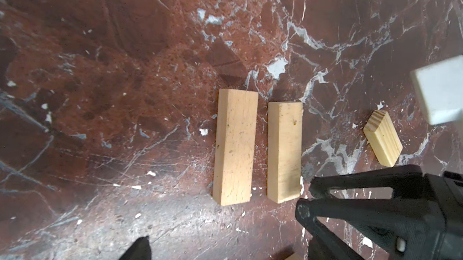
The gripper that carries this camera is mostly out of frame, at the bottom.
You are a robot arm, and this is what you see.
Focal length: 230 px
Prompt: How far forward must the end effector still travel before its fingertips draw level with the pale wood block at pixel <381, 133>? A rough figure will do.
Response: around 15 centimeters

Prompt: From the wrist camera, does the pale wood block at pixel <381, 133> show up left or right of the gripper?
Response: right

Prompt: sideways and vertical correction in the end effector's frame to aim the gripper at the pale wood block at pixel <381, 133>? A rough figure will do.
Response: 16 centimeters to the right; 3 centimeters down

